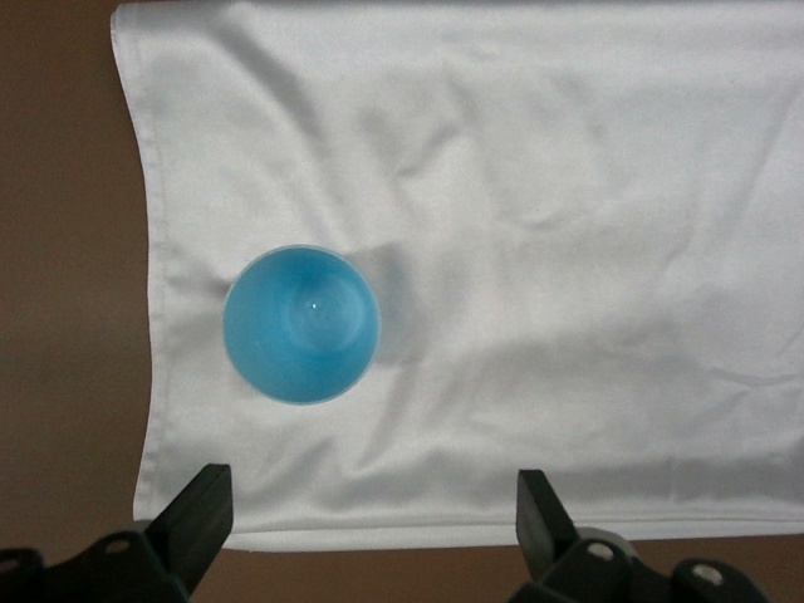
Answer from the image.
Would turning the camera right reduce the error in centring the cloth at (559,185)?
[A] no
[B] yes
B
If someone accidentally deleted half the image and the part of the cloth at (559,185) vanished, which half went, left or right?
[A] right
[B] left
A
